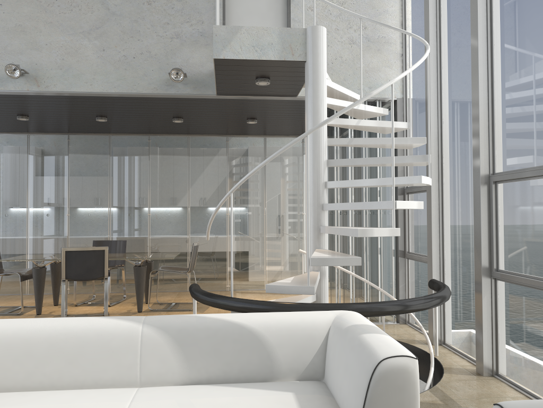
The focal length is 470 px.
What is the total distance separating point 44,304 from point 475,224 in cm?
609

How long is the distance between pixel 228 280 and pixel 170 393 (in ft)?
18.7

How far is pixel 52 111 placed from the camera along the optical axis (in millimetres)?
6285

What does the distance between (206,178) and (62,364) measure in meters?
5.79

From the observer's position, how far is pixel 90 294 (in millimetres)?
7888

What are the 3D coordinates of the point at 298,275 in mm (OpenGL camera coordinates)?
(220, -590, -3861)

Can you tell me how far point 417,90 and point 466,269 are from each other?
7.10 ft

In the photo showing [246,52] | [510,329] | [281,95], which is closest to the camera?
[510,329]

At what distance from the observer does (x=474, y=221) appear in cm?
390

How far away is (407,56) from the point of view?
18.4 feet

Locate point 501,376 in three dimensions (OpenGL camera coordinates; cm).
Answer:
(181, -135, -370)

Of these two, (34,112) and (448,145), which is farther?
(34,112)

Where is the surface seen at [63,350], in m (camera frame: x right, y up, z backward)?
(-1.12, -0.79, -2.53)

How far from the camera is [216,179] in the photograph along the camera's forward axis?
26.7 ft

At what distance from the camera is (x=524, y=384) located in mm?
3436

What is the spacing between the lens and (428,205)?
4.79 metres

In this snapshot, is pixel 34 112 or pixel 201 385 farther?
pixel 34 112

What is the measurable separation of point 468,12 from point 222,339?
11.7 ft

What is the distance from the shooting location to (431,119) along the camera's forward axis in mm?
4734

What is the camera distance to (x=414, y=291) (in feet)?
17.8

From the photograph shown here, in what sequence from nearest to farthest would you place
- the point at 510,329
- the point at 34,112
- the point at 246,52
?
the point at 510,329 < the point at 246,52 < the point at 34,112

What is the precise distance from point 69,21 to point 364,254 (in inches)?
170

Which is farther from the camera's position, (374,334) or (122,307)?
(122,307)
